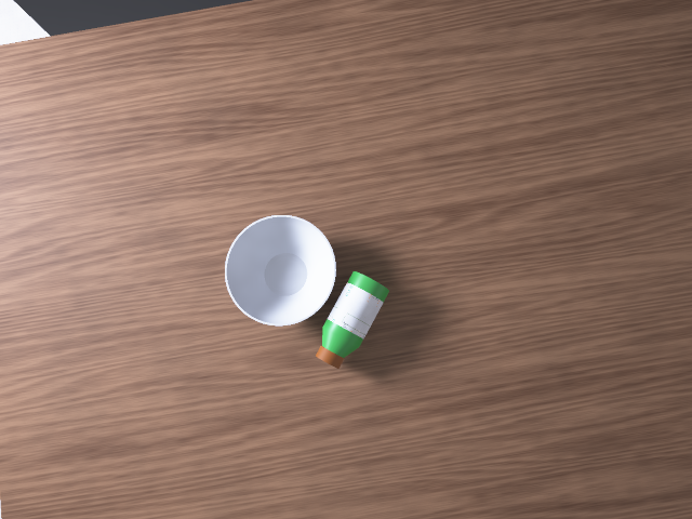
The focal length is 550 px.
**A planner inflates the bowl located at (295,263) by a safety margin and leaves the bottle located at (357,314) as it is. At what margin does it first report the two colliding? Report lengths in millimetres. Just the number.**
14

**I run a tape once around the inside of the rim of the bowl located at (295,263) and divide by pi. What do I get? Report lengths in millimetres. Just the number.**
119

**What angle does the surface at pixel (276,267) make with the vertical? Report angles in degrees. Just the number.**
90

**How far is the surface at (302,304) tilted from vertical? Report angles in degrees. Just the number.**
43

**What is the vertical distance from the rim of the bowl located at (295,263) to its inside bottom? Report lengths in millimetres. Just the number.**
42

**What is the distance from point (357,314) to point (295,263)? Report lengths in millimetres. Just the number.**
106

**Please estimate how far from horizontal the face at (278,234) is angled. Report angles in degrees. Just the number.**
48

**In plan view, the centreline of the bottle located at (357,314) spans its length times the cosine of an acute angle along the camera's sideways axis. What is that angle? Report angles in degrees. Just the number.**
61

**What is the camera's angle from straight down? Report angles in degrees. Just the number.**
9

